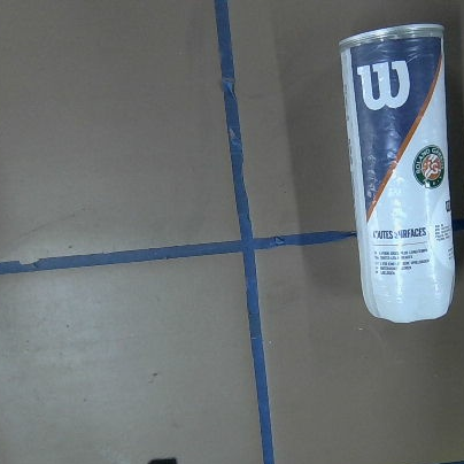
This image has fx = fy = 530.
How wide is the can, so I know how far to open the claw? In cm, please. I'd put it at 7.0 cm.
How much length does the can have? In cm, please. 21.1 cm or so.
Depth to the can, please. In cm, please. Roughly 36.4 cm from the viewpoint.
